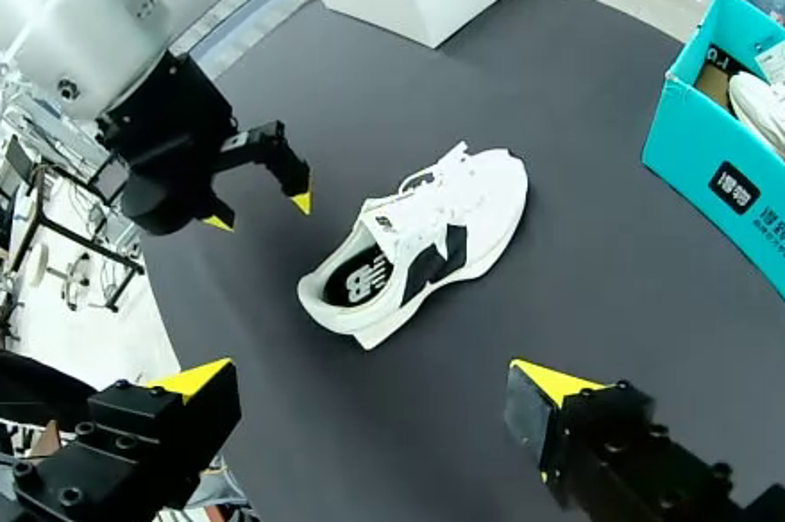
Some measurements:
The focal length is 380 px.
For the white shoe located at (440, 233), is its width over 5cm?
Yes.
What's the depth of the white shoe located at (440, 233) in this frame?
It's 367mm away.
